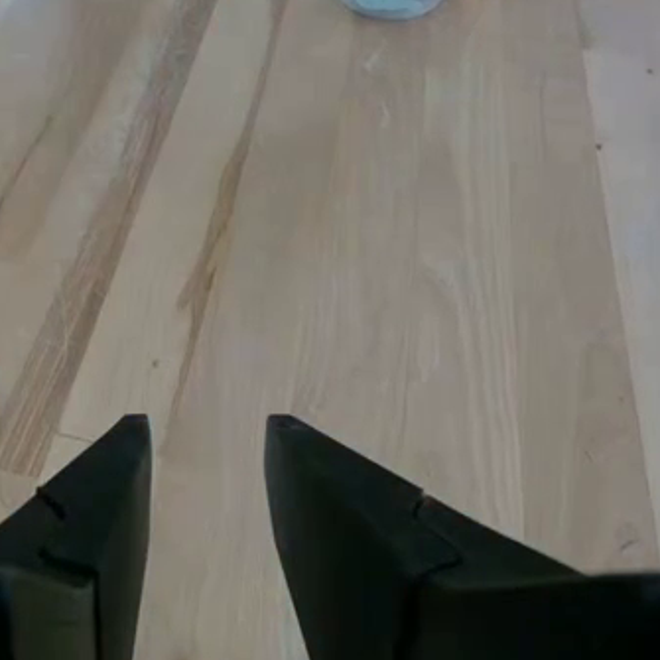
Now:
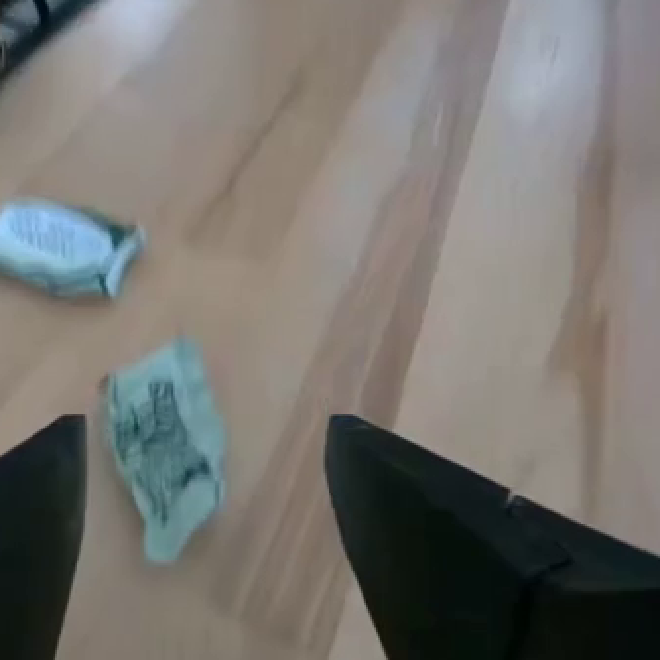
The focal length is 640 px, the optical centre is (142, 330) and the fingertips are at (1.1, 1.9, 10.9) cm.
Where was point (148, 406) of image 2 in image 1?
out of view
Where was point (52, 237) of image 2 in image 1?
out of view
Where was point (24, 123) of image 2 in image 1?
out of view
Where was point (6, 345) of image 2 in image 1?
out of view
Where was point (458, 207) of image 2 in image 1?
[144, 202]
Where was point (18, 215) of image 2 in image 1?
out of view
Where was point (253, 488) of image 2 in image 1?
[6, 398]
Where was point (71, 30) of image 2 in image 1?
out of view
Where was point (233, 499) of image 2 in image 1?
out of view
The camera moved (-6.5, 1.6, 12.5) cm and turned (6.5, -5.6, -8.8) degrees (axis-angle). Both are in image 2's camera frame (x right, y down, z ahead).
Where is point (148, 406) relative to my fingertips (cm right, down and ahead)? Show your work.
Match in image 1: out of view, so can't triangulate
Depth ≈ 15.6 cm
Right of the camera = (x - centre x) * depth / focal length = (148 - 142) * 15.6 / 640 = 0.1 cm
Down from the camera = (y - centre y) * depth / focal length = (406 - 330) * 15.6 / 640 = 1.9 cm
From the fingertips = (right, down, depth) - fingertips = (0.1, 1.9, 15.6) - (1.1, 1.9, 10.9) = (-1.0, 0.0, 4.7) cm
Between the fingers? no
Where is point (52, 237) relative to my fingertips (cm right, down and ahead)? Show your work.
Match in image 1: out of view, so can't triangulate
Depth ≈ 19.8 cm
Right of the camera = (x - centre x) * depth / focal length = (52 - 142) * 19.8 / 640 = -2.8 cm
Down from the camera = (y - centre y) * depth / focal length = (237 - 330) * 19.8 / 640 = -2.9 cm
From the fingertips = (right, down, depth) - fingertips = (-2.8, -2.9, 19.8) - (1.1, 1.9, 10.9) = (-3.9, -4.8, 8.9) cm
Between the fingers? no
